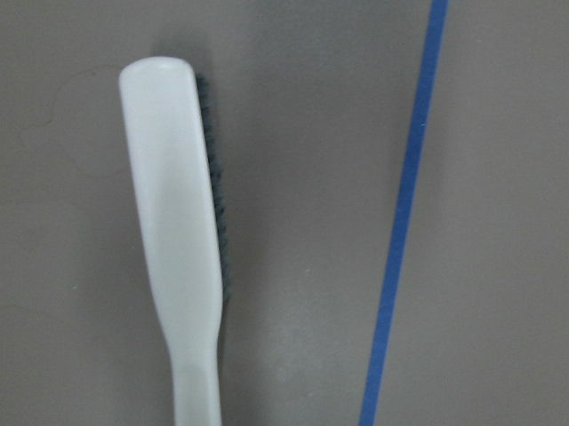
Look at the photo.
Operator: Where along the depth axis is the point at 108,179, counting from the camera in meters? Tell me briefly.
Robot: Roughly 0.264 meters from the viewpoint.
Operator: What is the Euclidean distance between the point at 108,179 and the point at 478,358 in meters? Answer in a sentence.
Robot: I'd say 0.272 meters.
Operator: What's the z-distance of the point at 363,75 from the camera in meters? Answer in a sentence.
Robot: Its depth is about 0.256 meters.
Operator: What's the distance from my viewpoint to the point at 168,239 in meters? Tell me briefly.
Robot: 0.211 meters.
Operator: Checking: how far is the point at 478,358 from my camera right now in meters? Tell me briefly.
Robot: 0.277 meters.
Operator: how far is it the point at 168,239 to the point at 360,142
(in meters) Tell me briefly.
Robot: Approximately 0.132 meters.
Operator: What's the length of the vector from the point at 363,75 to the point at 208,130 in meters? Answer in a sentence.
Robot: The distance is about 0.103 meters.
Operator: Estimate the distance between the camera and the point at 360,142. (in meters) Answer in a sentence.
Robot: That's 0.261 meters.
